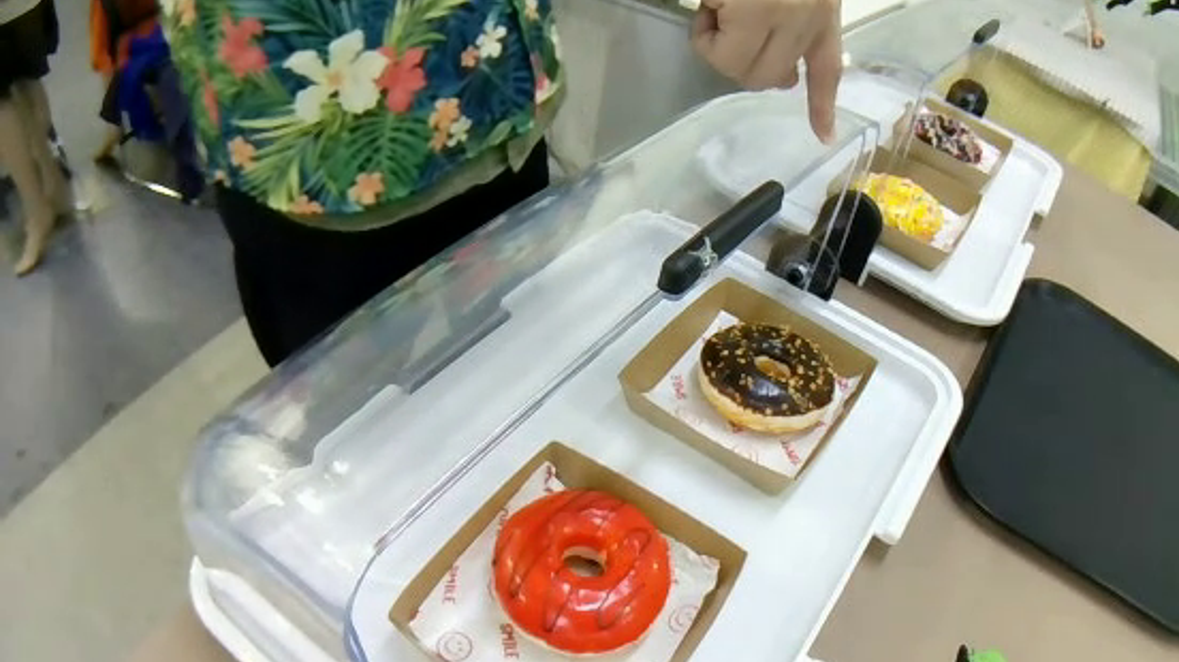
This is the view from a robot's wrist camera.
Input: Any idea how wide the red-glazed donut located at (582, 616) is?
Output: 9.1 centimetres
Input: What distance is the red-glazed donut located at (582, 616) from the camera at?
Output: 37.3 centimetres
